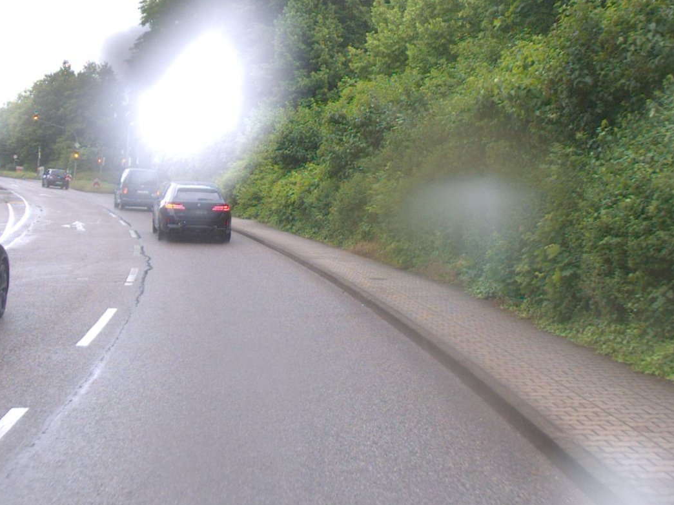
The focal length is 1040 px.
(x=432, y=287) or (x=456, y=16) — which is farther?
(x=456, y=16)

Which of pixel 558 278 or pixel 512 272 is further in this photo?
pixel 512 272

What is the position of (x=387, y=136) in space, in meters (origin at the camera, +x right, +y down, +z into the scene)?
(1.15, -2.55, 23.91)

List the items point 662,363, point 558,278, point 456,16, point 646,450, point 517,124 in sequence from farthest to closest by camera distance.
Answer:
point 456,16, point 517,124, point 558,278, point 662,363, point 646,450

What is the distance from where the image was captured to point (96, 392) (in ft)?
26.5

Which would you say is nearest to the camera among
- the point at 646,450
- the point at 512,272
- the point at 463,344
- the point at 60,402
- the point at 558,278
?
the point at 646,450

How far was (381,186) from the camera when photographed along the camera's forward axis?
22.1 metres

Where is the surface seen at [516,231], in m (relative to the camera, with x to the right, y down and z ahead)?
(2.30, -0.26, 13.44)

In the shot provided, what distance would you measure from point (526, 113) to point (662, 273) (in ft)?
16.6

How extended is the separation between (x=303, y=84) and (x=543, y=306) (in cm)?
3690

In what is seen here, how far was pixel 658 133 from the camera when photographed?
1002 centimetres

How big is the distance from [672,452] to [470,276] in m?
10.2

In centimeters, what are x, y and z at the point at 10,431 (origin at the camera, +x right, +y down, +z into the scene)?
(-209, 109, 669)

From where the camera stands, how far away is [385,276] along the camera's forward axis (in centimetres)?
1779

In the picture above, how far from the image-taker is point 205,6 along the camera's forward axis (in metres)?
56.9

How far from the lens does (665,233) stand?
9.08 meters

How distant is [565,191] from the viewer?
1182 centimetres

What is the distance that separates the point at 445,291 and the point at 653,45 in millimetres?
5681

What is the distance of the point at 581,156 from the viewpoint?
11.4 meters

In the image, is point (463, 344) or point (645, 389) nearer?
point (645, 389)

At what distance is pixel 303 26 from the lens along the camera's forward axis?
49498mm

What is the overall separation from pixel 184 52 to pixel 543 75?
149ft

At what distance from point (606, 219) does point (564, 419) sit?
152 inches
